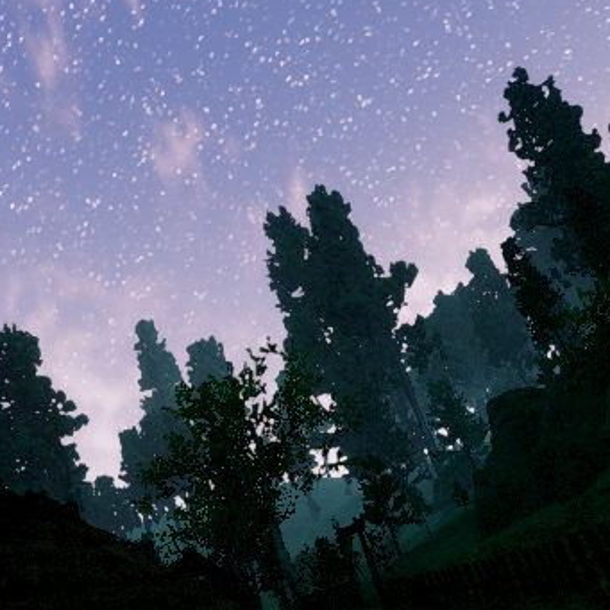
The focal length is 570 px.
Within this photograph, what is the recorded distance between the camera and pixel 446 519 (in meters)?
69.7

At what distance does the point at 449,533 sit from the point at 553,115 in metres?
57.0

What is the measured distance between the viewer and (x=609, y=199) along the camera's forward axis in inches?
2823

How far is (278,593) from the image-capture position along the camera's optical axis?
5424cm

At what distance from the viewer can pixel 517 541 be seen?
1138 inches

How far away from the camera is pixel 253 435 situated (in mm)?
34656

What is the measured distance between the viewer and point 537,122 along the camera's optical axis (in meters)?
78.5

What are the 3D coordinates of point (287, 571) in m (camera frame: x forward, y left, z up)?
(31.26, 0.97, -15.46)

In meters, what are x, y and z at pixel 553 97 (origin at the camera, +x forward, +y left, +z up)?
(79.50, -33.42, 26.95)

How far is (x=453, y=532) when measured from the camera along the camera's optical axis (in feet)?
186

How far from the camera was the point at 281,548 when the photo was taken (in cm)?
3187

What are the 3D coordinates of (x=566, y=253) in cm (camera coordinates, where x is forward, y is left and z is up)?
(7350, -3362, 617)

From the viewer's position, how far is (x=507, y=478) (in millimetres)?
43041
